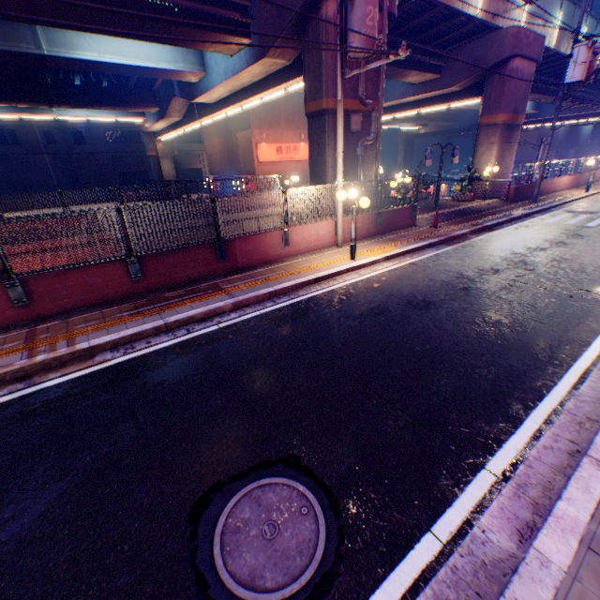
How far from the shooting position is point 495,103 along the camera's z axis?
18344 mm

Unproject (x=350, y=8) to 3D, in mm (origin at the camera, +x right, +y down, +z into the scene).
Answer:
(1311, -7607, 7840)

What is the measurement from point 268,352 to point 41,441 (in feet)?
11.0

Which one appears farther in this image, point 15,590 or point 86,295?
point 86,295

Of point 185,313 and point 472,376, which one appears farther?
point 185,313

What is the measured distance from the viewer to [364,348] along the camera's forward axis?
5.53 metres

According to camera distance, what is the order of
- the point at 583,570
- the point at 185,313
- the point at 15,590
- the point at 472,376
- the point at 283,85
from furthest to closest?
the point at 283,85, the point at 185,313, the point at 472,376, the point at 15,590, the point at 583,570

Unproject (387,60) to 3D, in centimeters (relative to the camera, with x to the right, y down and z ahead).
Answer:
(227, -621, 777)

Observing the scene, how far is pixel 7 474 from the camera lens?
352 cm

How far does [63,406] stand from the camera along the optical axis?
452cm

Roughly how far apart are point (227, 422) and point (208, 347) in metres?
2.06

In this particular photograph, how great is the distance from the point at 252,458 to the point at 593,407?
14.7 feet

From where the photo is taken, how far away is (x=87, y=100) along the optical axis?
884 inches

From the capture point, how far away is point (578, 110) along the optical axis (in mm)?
37344

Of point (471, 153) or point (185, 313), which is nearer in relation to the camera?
point (185, 313)

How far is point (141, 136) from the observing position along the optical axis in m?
42.8

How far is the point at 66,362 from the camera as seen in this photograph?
5.54 m

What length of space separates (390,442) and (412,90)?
25.7 m

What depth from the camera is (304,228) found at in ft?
34.0

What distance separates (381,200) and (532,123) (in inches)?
1867

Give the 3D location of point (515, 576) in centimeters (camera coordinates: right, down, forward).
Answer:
(163, 209, 227)

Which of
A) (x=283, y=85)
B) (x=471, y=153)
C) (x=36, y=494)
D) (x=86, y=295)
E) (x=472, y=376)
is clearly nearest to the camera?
(x=36, y=494)

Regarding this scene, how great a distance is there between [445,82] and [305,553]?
84.1ft
